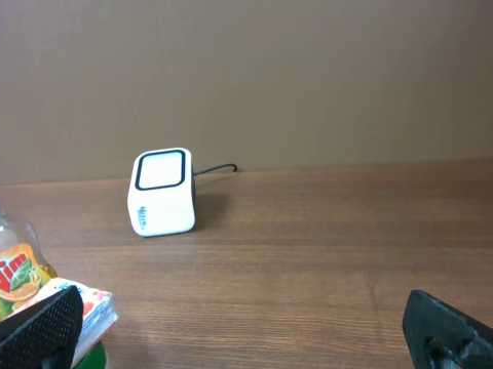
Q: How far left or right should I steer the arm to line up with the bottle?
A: 7.9in left
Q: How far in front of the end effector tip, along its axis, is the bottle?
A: 5.8in
